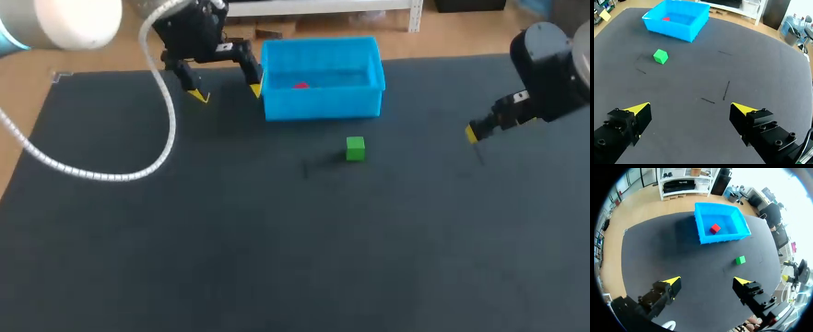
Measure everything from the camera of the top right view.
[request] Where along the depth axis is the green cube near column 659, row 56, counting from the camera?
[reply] about 0.317 metres
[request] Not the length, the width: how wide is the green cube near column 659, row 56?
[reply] about 0.043 metres
